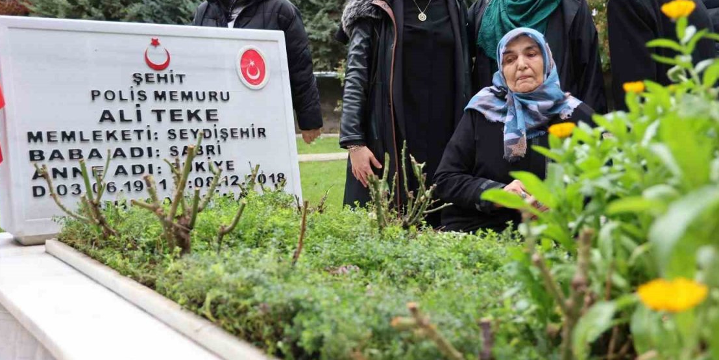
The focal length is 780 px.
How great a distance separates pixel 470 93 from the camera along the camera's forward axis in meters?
3.83

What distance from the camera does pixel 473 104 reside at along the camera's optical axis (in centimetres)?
323

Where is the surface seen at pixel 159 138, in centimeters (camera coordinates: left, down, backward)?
(101, -21, -394)

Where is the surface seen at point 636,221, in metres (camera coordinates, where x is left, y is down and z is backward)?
(-0.49, 0.07, -1.40)

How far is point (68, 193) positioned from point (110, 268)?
111cm

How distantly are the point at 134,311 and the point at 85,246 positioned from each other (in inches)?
34.6

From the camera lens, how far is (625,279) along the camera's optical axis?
136 centimetres

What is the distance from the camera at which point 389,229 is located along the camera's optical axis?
283 cm

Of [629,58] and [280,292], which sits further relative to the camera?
[629,58]

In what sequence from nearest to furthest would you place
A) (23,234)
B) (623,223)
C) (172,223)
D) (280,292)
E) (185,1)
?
(623,223)
(280,292)
(172,223)
(23,234)
(185,1)

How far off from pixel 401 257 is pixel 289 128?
214cm

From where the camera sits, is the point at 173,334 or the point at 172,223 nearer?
the point at 173,334

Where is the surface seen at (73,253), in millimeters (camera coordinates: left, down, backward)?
(1112, 283, -3020)

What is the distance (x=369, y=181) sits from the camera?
3.09 meters

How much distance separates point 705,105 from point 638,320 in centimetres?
33

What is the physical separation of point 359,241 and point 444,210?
3.16 feet

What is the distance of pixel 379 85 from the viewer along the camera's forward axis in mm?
3814

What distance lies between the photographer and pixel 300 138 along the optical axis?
712 inches

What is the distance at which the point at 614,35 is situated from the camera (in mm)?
3234

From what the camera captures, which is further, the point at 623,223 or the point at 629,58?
the point at 629,58

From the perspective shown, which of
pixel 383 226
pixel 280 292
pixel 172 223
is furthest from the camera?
pixel 383 226

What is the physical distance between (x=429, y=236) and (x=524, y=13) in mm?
1333

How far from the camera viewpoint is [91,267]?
2.75m
